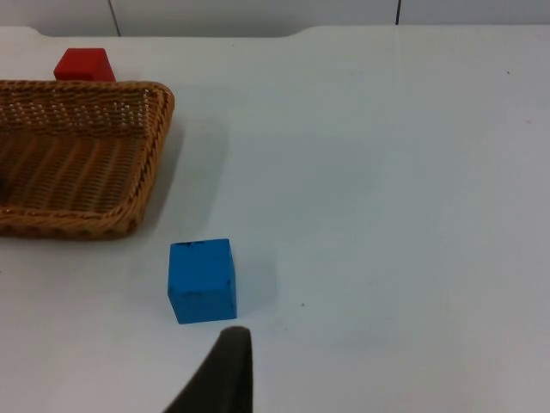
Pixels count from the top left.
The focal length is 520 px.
**Question:** width of the blue cube located at (201, 270)? Use a full sentence.
**Answer:** A grasp on the blue cube located at (201, 270) requires a jaw opening of about 5.0 cm.

**Question:** Given the red cube located at (79, 64) and the blue cube located at (201, 270), return the one farther from the camera. Use a full sentence.
**Answer:** Of the pair the red cube located at (79, 64) and the blue cube located at (201, 270), the one farther out is the red cube.

**Question:** How far into the scene is the basket located at (81, 142), counting from the camera? Use a full sentence.
**Answer:** Looking through the camera, the basket located at (81, 142) is about 58.0 cm away.

